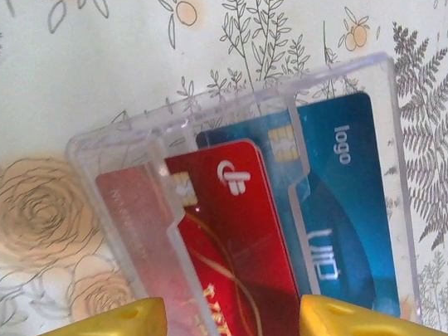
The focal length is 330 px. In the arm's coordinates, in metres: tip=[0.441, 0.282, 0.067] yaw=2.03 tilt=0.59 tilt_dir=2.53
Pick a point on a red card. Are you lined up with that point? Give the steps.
Red card: at (233, 241)
Where the gripper would land: (207, 288)
Gap right in the image: about 0.005 m
Gap up in the image: about 0.017 m
Image right, in the arm's axes = (cos(yaw), sin(yaw)) = (cos(2.03), sin(2.03)) = (-0.443, 0.896)
Image up, in the arm's axes = (-sin(yaw), cos(yaw)) = (-0.896, -0.443)
Move = gap right * image right + gap up * image up = 0.005 * (-0.443, 0.896) + 0.017 * (-0.896, -0.443) = (-0.017, -0.003) m
Target = tip + move = (0.441, 0.282) + (-0.017, -0.003) = (0.424, 0.279) m
Distance to move = sqrt((-0.017)^2 + (-0.003)^2) = 0.017 m
Lined up (within 0.02 m)? 0.017 < 0.02, so yes
